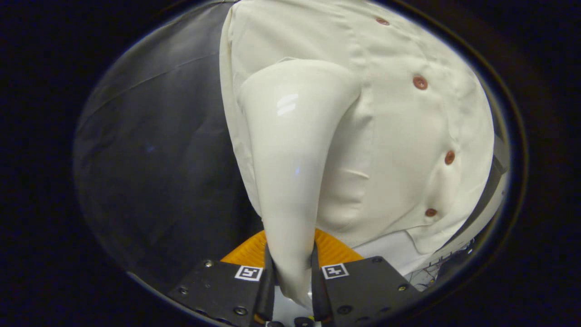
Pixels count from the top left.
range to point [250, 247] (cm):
10
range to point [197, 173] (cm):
32
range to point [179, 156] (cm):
29
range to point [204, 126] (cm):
32
